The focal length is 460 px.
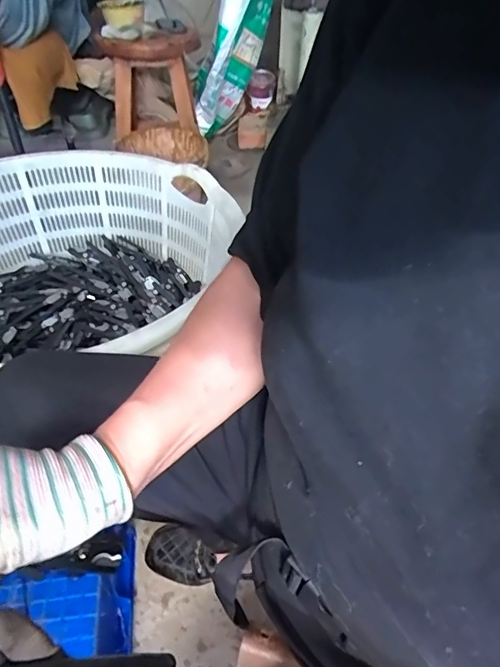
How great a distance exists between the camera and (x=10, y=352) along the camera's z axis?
0.851 meters

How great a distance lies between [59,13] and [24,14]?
0.277 meters

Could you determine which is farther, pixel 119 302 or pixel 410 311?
pixel 119 302

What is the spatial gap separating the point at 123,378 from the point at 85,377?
1.41 inches

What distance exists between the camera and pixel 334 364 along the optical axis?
0.628ft

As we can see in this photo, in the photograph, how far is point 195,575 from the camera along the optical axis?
64.0 cm

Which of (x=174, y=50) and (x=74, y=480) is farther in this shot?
(x=174, y=50)

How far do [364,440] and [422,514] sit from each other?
0.106 ft

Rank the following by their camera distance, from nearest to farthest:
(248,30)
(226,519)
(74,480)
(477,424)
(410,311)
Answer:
(477,424), (410,311), (74,480), (226,519), (248,30)

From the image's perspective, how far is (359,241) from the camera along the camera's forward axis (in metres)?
0.191

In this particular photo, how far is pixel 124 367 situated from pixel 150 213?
24.88 inches

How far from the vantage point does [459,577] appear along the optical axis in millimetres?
148

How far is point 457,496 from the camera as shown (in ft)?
0.509

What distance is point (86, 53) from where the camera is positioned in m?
1.721

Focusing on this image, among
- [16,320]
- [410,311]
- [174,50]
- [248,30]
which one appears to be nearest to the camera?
[410,311]

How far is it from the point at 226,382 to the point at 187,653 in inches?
18.91

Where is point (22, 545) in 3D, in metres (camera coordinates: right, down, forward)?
(-0.106, 0.098, 0.215)

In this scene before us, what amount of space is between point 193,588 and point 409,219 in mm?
644

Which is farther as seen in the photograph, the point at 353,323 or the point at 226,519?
the point at 226,519

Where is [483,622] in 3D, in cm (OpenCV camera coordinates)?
(7.2, 8.9, 14.2)

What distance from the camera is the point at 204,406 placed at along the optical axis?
30.7cm

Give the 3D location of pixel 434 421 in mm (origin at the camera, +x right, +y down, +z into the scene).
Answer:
(66, 32, 167)

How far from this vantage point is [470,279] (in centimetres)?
16.9
